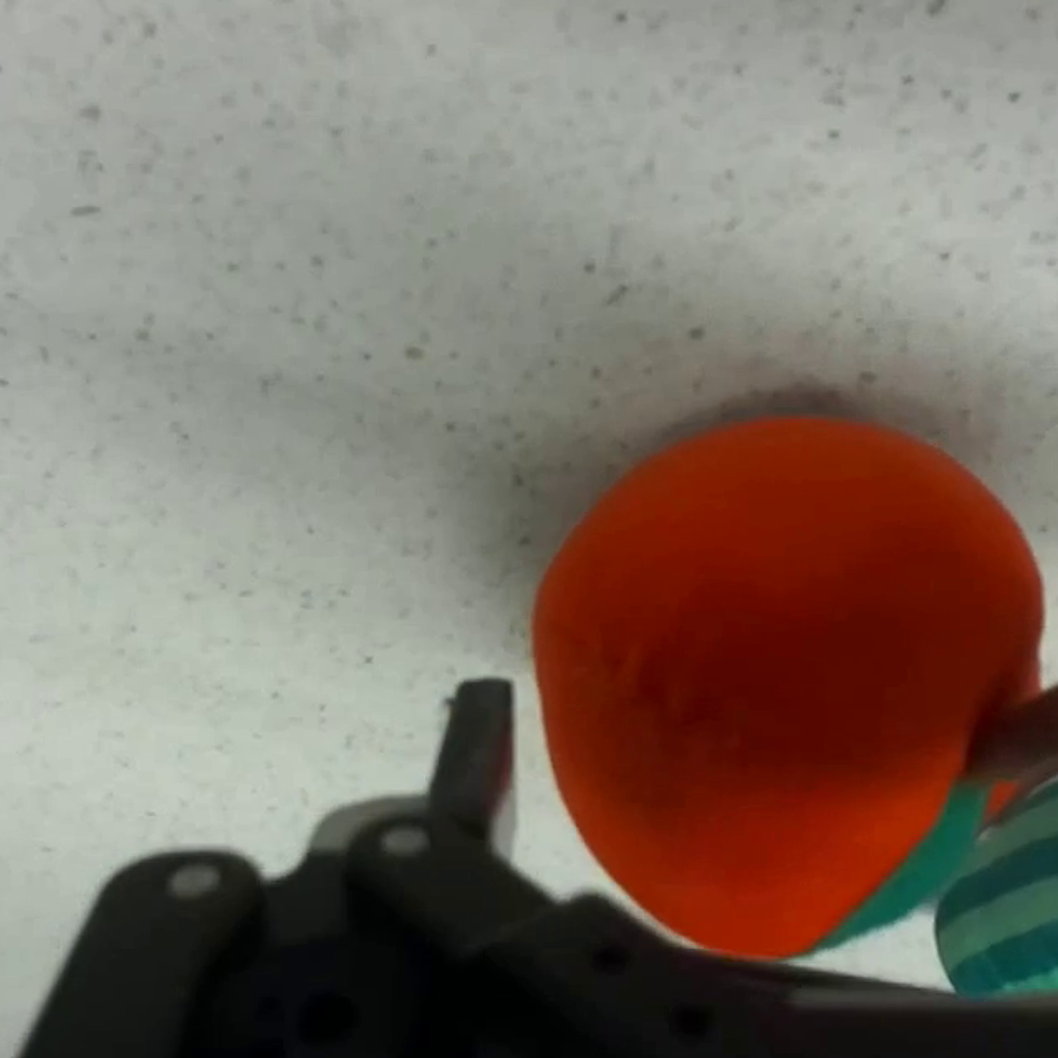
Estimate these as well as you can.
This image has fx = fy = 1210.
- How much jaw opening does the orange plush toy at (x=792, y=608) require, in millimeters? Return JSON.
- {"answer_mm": 86}
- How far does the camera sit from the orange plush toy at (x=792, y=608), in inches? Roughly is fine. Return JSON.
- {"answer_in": 7}
